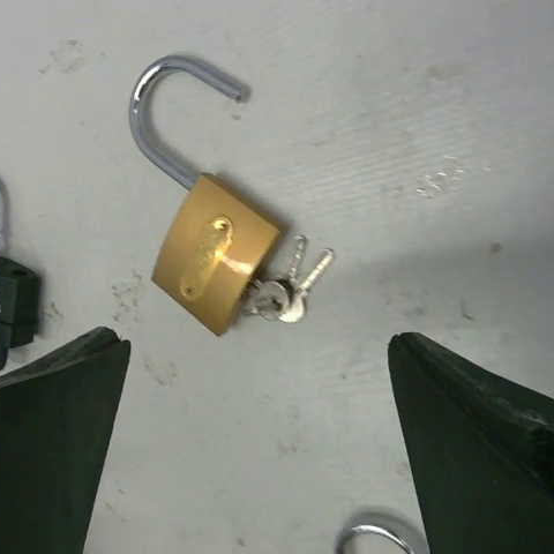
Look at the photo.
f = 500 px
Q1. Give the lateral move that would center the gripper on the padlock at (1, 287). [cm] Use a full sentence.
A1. To line the gripper up with the padlock at (1, 287), it needs to move 16.4cm to the left.

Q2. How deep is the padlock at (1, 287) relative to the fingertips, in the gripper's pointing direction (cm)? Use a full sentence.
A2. Depth-wise, along the approach, the padlock at (1, 287) lies in front of the fingers by 11.6cm.

